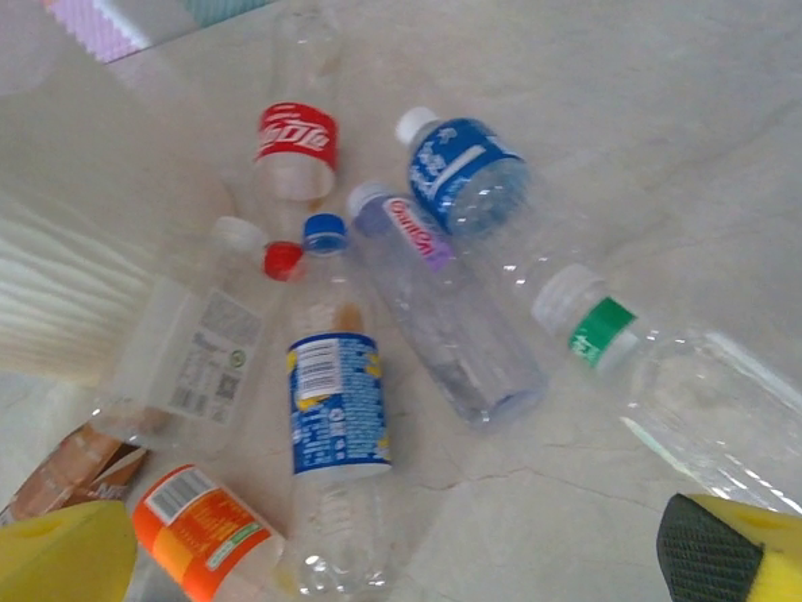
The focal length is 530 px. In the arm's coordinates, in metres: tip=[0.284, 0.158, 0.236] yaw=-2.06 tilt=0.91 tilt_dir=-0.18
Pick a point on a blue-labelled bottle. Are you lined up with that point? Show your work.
Blue-labelled bottle: pixel (342, 459)
Where the gripper would land if lowered straight down: (546, 537)
Gap right in the image: about -0.094 m
Gap up in the image: about 0.039 m
Image right, in the arm's axes = (cos(yaw), sin(yaw)) = (cos(-2.06), sin(-2.06)) = (-0.470, -0.883)
Image up, in the arm's axes = (-sin(yaw), cos(yaw)) = (0.883, -0.470)
Move = gap right * image right + gap up * image up = -0.094 * (-0.470, -0.883) + 0.039 * (0.883, -0.470) = (0.079, 0.065) m
Target = tip + move = (0.284, 0.158) + (0.079, 0.065) = (0.363, 0.223) m
Length of the move = sqrt(0.079^2 + 0.065^2) = 0.102 m
Lined up (within 0.02 m)? 0.102 >= 0.02, so no
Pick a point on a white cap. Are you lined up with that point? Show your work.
White cap: pixel (416, 118)
Where the gripper would land if lowered straight down: (546, 537)
Gap right in the image: about -0.046 m
Gap up in the image: about 0.260 m
Image right, in the arm's axes = (cos(yaw), sin(yaw)) = (cos(-2.06), sin(-2.06)) = (-0.470, -0.883)
Image up, in the arm's axes = (-sin(yaw), cos(yaw)) = (0.883, -0.470)
Move = gap right * image right + gap up * image up = -0.046 * (-0.470, -0.883) + 0.260 * (0.883, -0.470) = (0.251, -0.082) m
Target = tip + move = (0.284, 0.158) + (0.251, -0.082) = (0.535, 0.076) m
Length of the move = sqrt(0.251^2 + (-0.082)^2) = 0.264 m
Lined up (within 0.02 m)? 0.264 >= 0.02, so no
